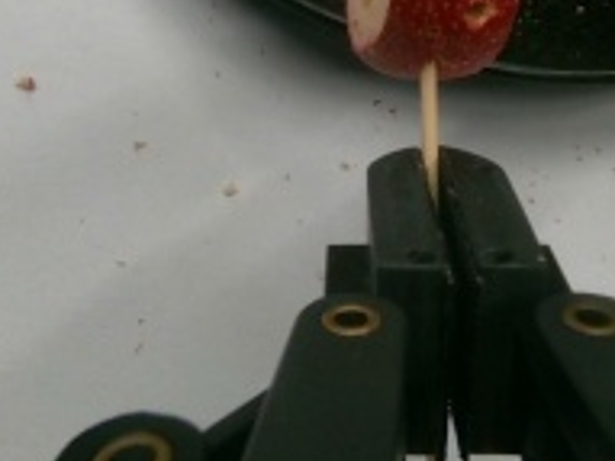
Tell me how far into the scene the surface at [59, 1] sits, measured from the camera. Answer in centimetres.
18.1 centimetres
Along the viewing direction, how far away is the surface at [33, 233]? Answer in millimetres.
145 millimetres
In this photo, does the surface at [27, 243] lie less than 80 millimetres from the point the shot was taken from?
no
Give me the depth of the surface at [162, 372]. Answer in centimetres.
13.2 centimetres
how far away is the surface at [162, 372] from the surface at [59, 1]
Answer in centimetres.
10.5 centimetres
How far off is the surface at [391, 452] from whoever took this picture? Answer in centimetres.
5.5 centimetres
